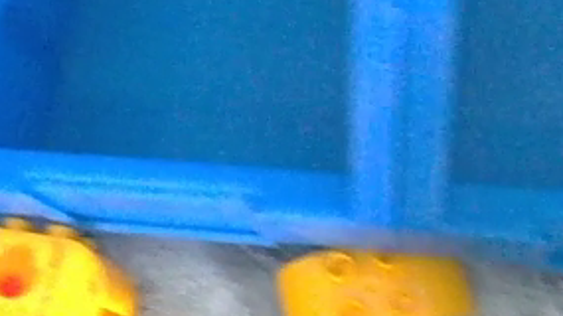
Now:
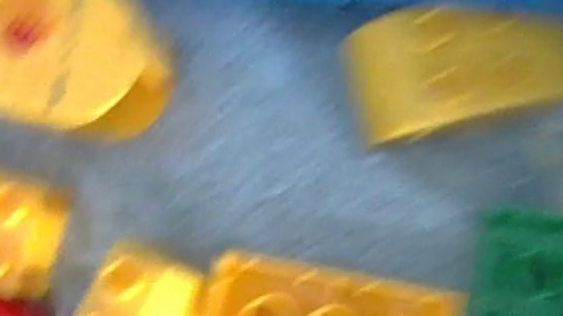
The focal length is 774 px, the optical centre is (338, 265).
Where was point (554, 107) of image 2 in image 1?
out of view
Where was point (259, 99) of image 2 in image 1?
out of view
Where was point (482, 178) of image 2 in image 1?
out of view
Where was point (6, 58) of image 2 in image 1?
out of view
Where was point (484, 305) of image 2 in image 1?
out of view
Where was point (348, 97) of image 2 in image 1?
out of view
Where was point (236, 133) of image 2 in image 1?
out of view
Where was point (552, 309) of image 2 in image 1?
out of view
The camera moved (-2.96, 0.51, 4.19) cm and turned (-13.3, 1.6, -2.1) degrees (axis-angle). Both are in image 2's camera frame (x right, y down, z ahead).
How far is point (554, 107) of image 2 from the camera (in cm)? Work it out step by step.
Same point in image 1: out of view, so can't triangulate
Estimated depth ~ 22.0 cm
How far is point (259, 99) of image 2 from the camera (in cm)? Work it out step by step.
Same point in image 1: out of view, so can't triangulate
Estimated depth ~ 22.7 cm
